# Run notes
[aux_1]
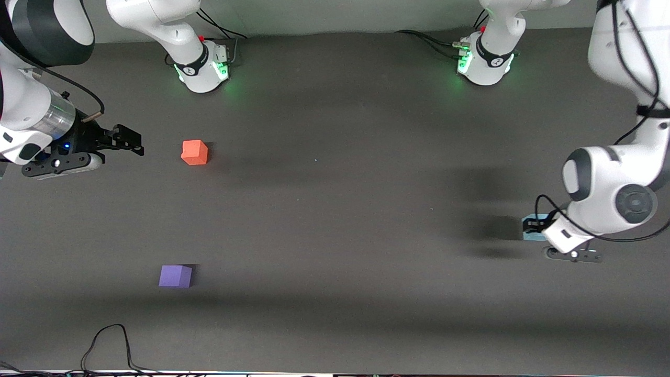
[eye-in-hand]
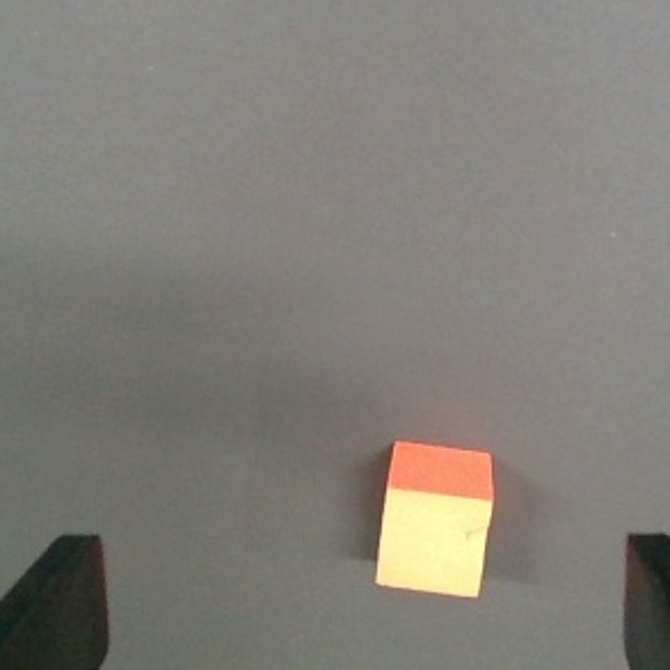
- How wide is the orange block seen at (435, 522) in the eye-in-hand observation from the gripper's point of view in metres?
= 0.060
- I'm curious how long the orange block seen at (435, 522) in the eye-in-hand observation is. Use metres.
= 0.085
